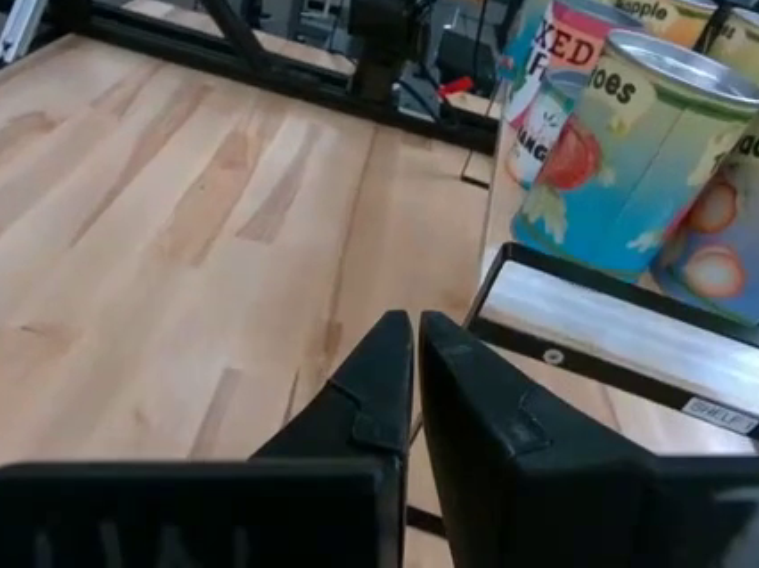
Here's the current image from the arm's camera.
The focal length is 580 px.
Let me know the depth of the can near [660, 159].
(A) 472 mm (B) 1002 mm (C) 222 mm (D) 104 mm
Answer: (C) 222 mm
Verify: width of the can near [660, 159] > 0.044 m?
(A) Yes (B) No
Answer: (A) Yes
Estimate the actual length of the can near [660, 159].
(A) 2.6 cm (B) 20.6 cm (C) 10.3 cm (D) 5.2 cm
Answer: (C) 10.3 cm
